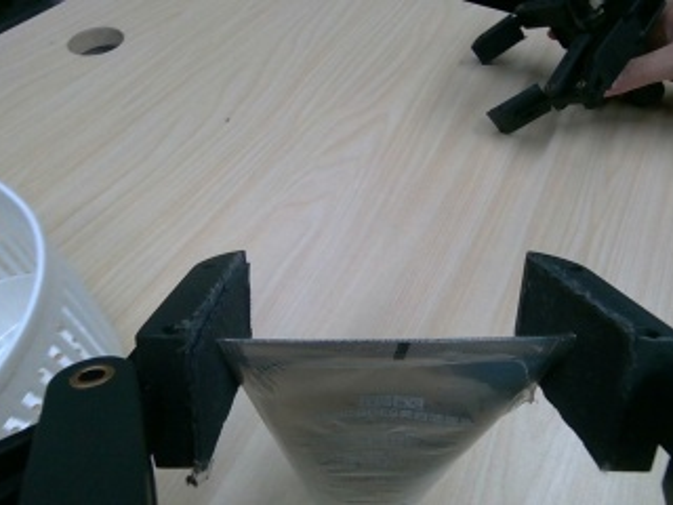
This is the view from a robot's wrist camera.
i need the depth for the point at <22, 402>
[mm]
143 mm.
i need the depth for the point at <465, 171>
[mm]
327 mm.
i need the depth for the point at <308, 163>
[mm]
330 mm.
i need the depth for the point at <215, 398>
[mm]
78 mm.
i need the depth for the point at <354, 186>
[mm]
317 mm.
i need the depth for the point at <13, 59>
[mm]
404 mm.
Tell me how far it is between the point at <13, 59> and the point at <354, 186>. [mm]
333 mm.
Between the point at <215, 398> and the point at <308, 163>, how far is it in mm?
268 mm.
